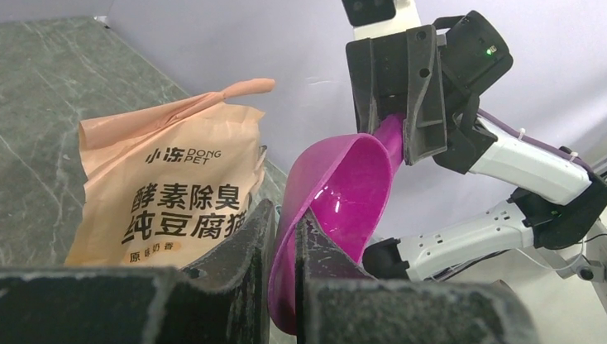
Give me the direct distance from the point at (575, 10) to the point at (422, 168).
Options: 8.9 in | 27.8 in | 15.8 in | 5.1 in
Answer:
15.8 in
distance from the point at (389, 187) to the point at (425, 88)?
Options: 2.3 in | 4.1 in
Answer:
4.1 in
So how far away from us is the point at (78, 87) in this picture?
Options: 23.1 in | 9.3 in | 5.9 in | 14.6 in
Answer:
23.1 in
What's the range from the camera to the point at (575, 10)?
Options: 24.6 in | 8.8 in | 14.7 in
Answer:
24.6 in
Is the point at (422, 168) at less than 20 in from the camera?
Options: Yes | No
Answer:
No
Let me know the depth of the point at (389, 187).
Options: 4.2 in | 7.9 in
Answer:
7.9 in
